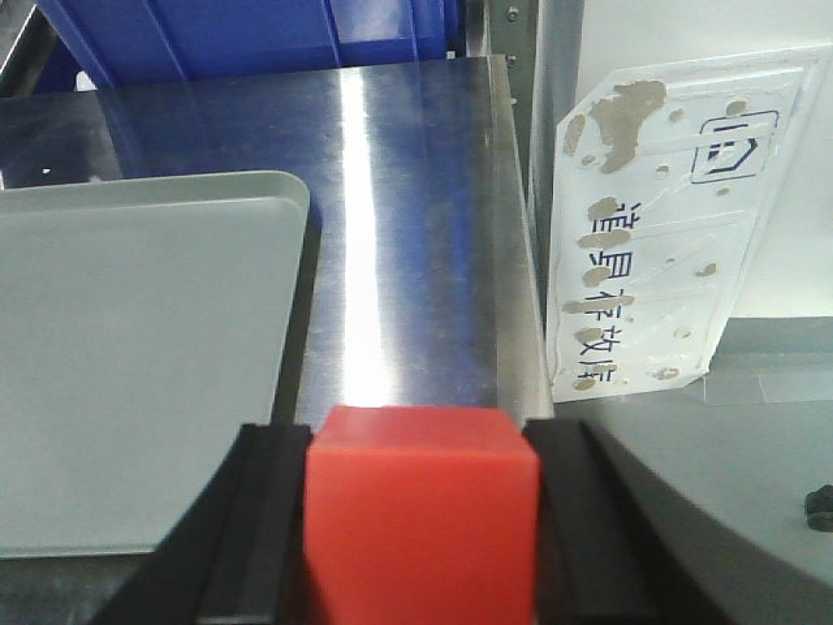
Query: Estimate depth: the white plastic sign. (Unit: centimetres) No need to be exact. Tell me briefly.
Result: Roughly 83cm from the viewpoint.
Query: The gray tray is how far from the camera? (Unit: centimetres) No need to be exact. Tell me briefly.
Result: Close to 37cm.
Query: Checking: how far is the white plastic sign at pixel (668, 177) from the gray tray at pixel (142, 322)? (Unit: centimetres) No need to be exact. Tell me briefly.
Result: Best guess: 69cm.
